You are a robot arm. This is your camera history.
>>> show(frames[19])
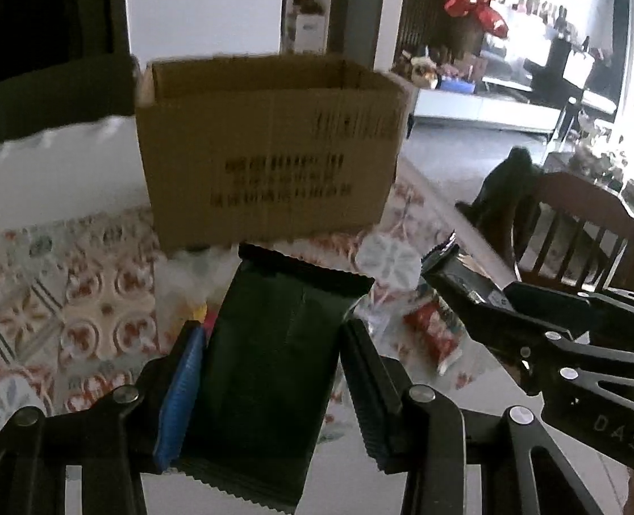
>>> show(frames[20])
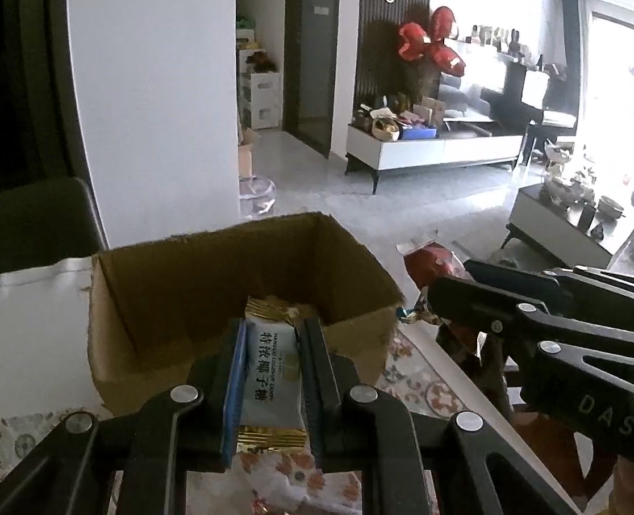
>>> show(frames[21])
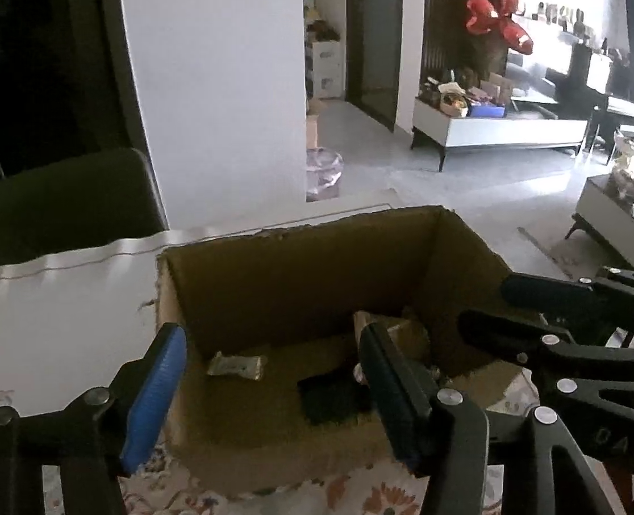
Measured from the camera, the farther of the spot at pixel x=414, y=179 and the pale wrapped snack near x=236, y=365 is the spot at pixel x=414, y=179.
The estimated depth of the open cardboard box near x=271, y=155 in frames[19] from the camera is 27.3cm.
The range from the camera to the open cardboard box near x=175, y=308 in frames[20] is 34.1cm.
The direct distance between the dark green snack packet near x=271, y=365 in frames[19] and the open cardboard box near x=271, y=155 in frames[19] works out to 20.3cm.
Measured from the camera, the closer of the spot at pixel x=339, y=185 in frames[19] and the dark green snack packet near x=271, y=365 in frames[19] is the dark green snack packet near x=271, y=365 in frames[19].
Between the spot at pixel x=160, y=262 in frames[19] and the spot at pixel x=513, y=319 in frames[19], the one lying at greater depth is the spot at pixel x=160, y=262 in frames[19].
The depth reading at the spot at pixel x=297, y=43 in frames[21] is 105.6cm.
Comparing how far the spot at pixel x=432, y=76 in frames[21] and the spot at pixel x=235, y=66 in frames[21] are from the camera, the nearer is the spot at pixel x=235, y=66 in frames[21].
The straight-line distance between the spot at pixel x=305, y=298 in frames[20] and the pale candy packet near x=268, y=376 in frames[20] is 30.4cm.
